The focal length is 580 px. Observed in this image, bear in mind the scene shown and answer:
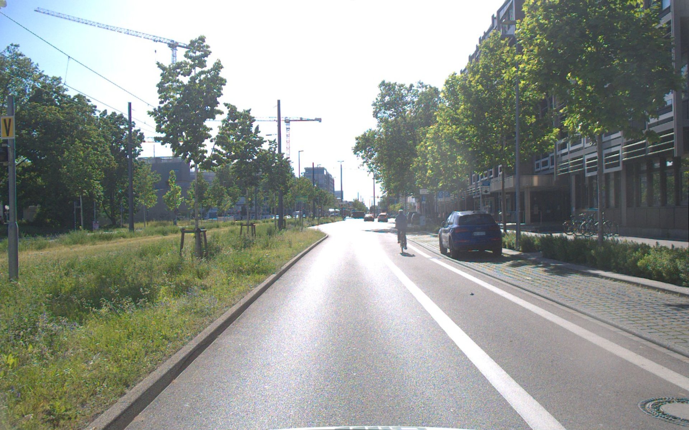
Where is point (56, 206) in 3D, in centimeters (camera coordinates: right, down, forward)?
(-3220, -49, 6349)

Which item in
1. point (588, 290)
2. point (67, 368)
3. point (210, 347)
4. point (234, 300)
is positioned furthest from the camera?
point (588, 290)

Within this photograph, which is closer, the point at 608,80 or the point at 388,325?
the point at 388,325

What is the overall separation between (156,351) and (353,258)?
1628 cm

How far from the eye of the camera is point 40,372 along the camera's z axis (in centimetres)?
464

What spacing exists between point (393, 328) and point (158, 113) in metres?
10.5

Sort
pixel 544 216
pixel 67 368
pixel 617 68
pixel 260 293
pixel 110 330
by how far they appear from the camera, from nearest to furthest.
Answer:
1. pixel 67 368
2. pixel 110 330
3. pixel 260 293
4. pixel 617 68
5. pixel 544 216

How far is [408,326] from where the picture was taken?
8.43m

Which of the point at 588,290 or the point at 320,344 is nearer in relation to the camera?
the point at 320,344

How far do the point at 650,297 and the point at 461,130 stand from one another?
1693 centimetres

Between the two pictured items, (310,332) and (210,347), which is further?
(310,332)

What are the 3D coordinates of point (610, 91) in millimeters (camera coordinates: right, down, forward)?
(6985, -3080, 15561)

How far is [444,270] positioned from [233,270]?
6.41 metres

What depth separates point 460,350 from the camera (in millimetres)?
6893

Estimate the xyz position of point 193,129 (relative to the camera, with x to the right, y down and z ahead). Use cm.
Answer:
(-420, -211, 1557)

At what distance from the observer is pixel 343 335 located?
25.3 feet

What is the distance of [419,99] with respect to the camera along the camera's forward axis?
70180 millimetres

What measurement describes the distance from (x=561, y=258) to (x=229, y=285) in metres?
10.6

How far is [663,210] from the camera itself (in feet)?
83.7

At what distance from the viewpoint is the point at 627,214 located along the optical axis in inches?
1149

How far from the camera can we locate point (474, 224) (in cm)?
2124

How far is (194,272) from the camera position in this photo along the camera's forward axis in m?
14.3

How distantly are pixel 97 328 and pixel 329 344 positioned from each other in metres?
3.00
